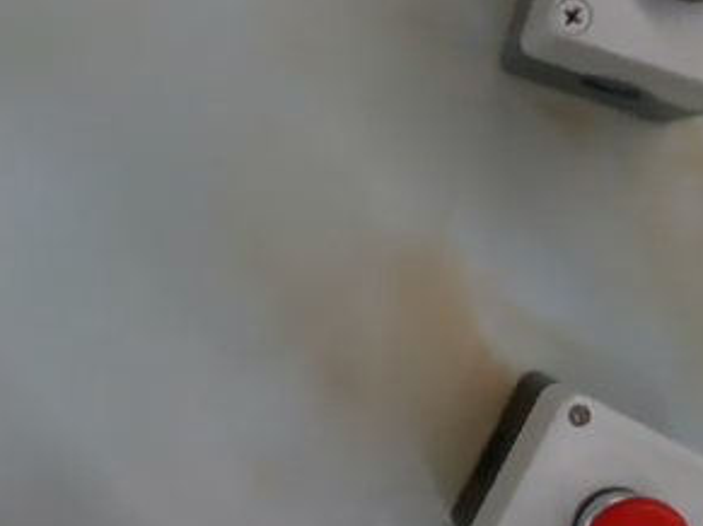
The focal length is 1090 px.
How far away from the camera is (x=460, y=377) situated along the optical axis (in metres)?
0.43

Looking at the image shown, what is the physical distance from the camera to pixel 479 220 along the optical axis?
429 millimetres

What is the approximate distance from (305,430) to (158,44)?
6.23 inches

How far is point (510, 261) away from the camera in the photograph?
0.43m

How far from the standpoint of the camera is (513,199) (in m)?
0.43

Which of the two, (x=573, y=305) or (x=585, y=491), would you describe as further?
(x=573, y=305)

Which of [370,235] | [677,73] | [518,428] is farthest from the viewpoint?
[370,235]

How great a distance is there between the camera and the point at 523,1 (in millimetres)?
426

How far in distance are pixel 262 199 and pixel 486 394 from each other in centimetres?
11.7

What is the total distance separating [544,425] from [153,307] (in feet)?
0.51

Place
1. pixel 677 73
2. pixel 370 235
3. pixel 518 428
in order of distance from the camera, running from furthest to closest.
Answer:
pixel 370 235
pixel 518 428
pixel 677 73

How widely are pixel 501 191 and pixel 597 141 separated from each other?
0.04 metres

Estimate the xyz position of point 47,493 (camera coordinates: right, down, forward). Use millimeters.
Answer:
(-118, 89, 421)

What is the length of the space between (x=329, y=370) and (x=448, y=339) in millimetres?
48

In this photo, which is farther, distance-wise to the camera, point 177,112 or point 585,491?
point 177,112

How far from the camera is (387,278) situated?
427mm

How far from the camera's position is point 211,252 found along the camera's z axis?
0.42 meters

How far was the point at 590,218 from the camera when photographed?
432mm

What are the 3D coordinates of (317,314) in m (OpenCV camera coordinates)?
(-0.013, 0.020, 0.426)

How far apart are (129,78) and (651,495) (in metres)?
0.24

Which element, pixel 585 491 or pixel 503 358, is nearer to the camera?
pixel 585 491

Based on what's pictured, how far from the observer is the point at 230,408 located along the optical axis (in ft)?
1.39

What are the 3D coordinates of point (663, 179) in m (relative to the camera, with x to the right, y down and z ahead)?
(0.123, -0.033, 0.433)
